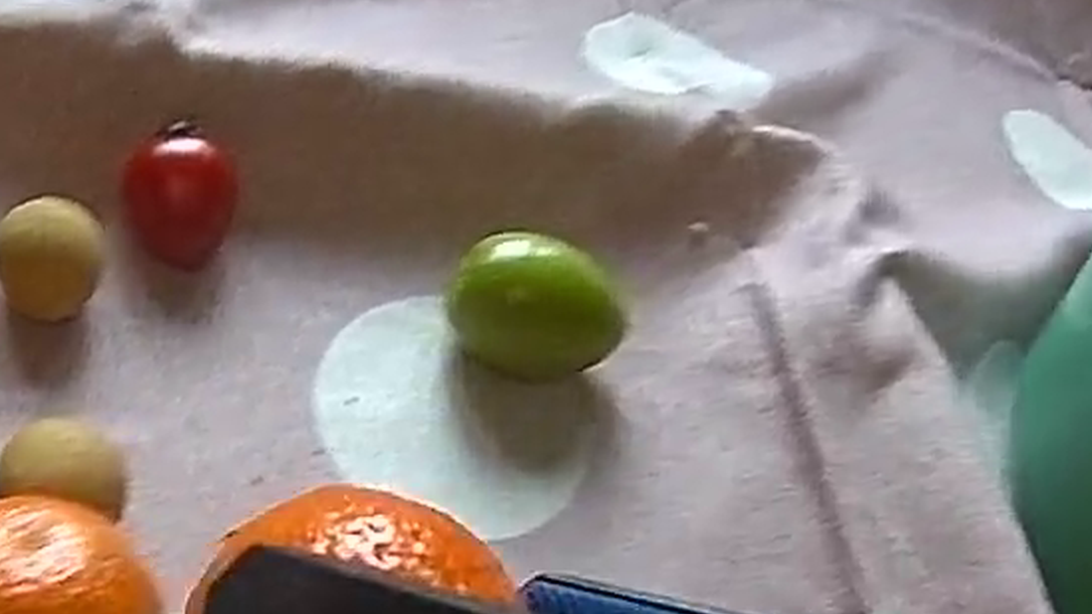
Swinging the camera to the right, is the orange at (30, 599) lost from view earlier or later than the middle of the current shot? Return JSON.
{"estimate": "earlier"}
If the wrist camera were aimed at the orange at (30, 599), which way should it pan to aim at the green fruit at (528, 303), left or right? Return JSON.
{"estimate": "right"}
